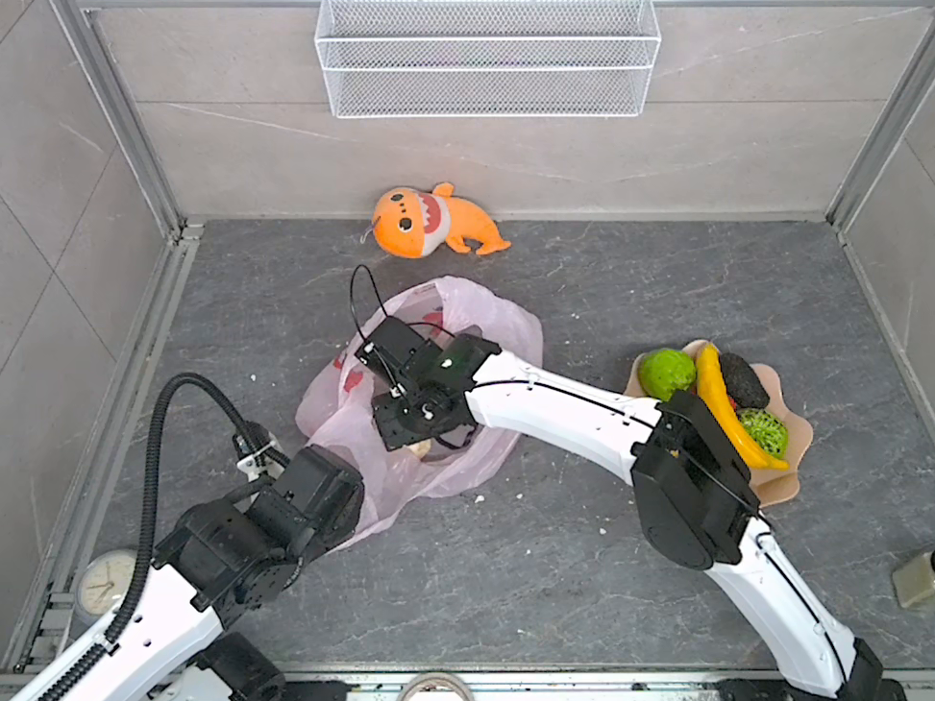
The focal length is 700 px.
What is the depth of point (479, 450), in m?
0.818
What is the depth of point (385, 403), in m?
0.834
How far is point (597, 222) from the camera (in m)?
1.236
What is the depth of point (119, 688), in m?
0.459
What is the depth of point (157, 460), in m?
0.549
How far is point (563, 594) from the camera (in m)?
0.836
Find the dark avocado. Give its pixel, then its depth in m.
(747, 391), 0.932 m
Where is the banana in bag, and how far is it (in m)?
(710, 358), 0.945 m
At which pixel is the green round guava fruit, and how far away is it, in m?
(661, 372), 0.924 m
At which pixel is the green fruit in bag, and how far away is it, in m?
(764, 427), 0.885 m
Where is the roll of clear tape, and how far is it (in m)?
(432, 676), 0.761 m
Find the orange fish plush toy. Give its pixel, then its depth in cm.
(410, 223), 111.3 cm
